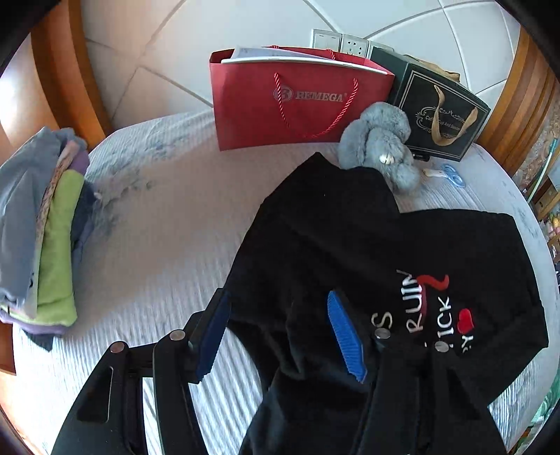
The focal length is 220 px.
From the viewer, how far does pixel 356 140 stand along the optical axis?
26.5 centimetres

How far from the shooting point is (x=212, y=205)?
10.12 inches

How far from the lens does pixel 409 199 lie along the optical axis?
0.917ft

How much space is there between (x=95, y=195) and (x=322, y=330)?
0.35 metres

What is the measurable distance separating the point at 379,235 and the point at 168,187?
0.935ft

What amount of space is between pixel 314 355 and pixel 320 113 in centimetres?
29.8

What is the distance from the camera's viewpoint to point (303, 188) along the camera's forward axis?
26.0cm

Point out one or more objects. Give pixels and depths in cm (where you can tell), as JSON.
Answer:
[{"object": "black T-shirt", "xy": [349, 244], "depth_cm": 22.1}, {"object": "white ribbed bedspread", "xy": [167, 227], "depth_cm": 23.9}, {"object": "grey plush toy", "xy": [382, 146], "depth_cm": 24.2}, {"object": "red paper bag", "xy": [293, 101], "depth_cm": 24.6}, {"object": "black gift bag", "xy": [440, 116]}]

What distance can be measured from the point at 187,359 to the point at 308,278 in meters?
0.15

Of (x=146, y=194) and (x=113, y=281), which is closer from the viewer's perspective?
(x=113, y=281)

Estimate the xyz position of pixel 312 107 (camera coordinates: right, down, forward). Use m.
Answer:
(0.048, -0.181, 0.259)

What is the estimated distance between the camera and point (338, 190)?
258 mm

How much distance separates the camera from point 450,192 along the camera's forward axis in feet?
0.99

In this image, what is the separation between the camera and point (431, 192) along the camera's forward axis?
0.29 m

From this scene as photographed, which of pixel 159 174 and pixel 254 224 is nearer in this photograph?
pixel 254 224

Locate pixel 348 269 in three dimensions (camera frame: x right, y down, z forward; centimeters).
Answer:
(7.2, 3.2, 20.8)

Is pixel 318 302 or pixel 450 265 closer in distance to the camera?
pixel 318 302

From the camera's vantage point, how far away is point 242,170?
0.950 ft
